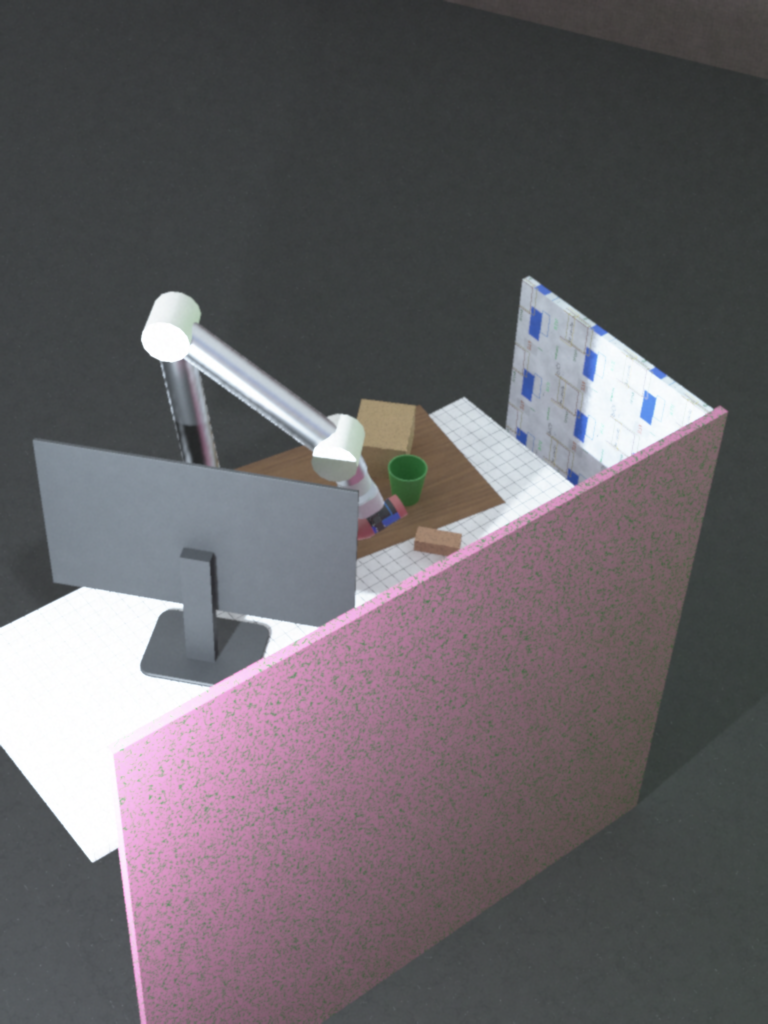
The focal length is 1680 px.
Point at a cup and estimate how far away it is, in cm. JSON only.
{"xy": [407, 478], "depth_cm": 352.1}
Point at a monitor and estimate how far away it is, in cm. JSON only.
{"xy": [199, 550], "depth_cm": 299.4}
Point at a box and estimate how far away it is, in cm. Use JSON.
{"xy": [385, 434], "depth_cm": 353.0}
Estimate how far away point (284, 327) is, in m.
5.18
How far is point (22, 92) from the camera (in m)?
6.12
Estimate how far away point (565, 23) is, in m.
6.58
